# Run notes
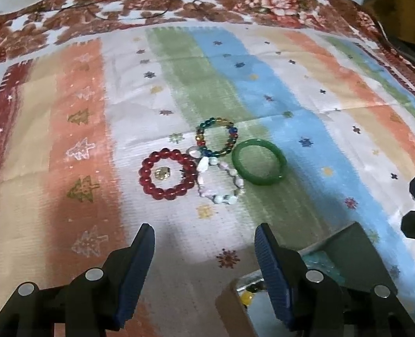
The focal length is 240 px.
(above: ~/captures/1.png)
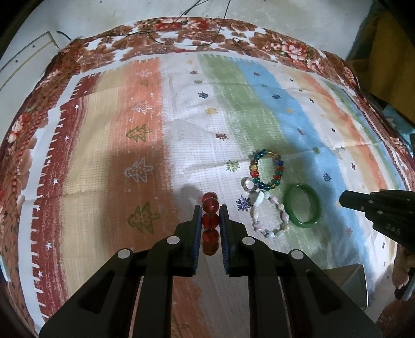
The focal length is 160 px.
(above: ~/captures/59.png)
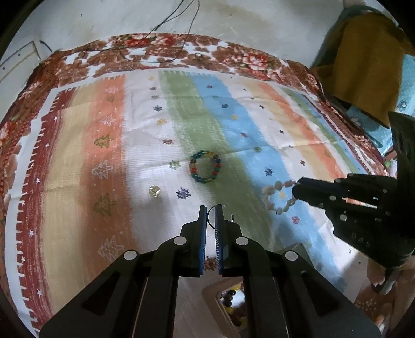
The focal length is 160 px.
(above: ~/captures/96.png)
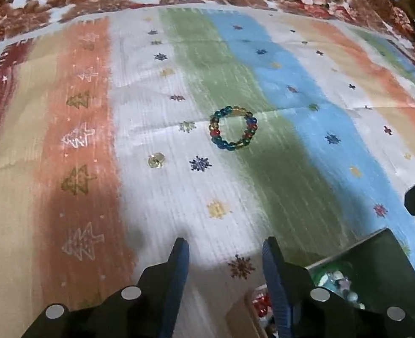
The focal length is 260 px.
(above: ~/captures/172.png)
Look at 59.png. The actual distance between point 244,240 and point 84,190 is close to 223 millimetres.
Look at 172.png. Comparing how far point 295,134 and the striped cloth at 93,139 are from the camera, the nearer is the striped cloth at 93,139.
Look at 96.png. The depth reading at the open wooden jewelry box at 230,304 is 169 millimetres.
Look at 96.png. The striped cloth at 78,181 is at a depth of 205 millimetres.
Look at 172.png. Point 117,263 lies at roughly 200 millimetres from the camera.
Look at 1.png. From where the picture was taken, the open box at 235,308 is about 150 millimetres away.
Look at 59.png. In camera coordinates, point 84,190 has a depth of 177 millimetres.
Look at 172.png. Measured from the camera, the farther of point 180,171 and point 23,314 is point 180,171.
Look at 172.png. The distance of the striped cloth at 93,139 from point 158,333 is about 262 millimetres.
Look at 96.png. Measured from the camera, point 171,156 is 291 millimetres away.
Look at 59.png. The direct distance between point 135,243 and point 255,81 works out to 449 millimetres.
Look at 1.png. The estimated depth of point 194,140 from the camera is 330 millimetres.
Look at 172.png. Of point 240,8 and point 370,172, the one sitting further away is point 240,8.
